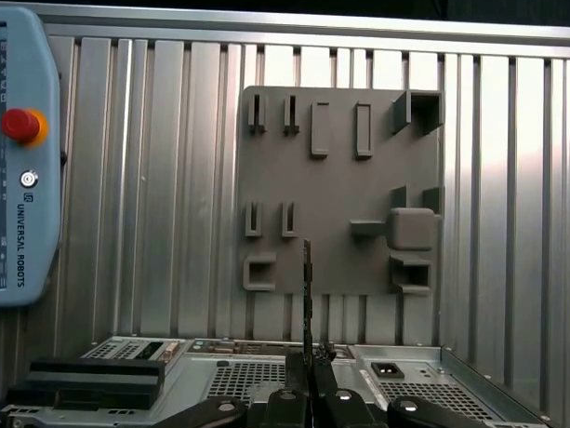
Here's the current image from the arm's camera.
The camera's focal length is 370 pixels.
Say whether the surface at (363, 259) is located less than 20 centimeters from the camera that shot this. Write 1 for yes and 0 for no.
0

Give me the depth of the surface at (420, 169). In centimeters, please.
roughly 38.8 centimeters

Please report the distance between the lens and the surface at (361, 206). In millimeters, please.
roughly 385 millimeters

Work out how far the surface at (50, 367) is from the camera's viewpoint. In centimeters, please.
roughly 24.8 centimeters

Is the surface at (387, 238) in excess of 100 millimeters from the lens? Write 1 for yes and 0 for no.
1

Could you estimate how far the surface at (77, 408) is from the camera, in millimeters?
roughly 226 millimeters

